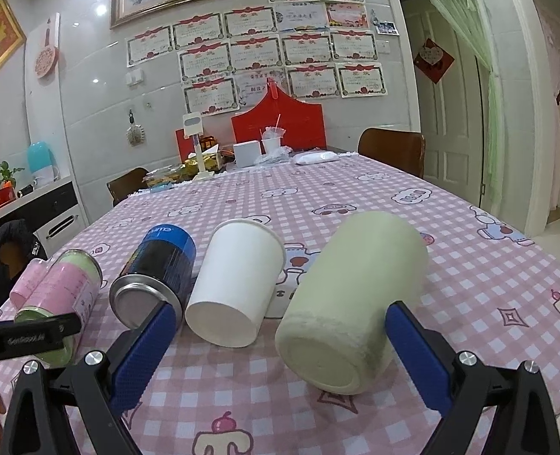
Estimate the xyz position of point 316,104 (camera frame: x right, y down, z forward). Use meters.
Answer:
(0.162, -0.547, 1.079)

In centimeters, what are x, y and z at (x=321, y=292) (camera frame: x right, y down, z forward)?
(2.1, 3.2, 12.5)

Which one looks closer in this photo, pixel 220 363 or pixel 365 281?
pixel 365 281

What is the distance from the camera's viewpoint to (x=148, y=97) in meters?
1.141

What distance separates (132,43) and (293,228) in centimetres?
144.2

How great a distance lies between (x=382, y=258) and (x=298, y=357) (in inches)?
2.76

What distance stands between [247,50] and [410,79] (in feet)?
3.061

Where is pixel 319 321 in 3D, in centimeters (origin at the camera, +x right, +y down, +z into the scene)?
(1.8, 4.1, 11.1)

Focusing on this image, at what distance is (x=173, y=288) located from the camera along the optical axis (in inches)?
7.40

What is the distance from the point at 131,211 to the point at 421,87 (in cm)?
235.5

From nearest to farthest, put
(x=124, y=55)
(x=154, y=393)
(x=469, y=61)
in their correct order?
(x=154, y=393)
(x=124, y=55)
(x=469, y=61)

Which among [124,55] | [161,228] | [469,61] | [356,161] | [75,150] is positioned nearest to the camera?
[161,228]

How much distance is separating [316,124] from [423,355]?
1153 millimetres

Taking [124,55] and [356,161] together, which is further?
[124,55]

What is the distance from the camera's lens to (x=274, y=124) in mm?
1082

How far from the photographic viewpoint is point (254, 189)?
60.4 centimetres

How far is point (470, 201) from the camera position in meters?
1.806

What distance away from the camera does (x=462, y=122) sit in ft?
5.327

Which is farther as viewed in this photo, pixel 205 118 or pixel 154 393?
pixel 205 118

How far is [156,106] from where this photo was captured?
1.167 metres

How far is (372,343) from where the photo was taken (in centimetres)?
10.5

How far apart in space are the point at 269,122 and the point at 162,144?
1.964 feet

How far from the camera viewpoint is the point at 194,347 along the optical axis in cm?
18.3
